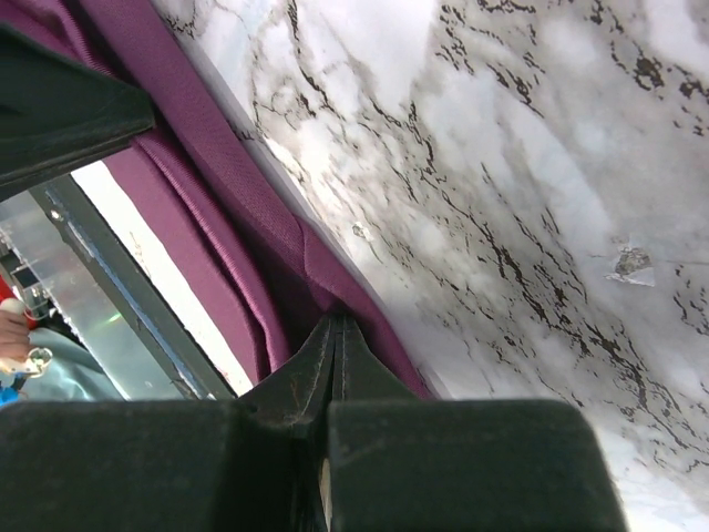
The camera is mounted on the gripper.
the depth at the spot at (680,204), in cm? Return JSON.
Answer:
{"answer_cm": 7.1}
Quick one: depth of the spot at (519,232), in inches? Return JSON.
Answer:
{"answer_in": 3.7}
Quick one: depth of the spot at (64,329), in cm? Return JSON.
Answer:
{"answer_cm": 92.8}
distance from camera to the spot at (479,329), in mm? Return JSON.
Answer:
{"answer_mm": 116}
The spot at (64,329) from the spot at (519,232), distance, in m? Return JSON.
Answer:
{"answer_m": 1.077}
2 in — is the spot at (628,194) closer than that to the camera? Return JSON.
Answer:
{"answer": false}
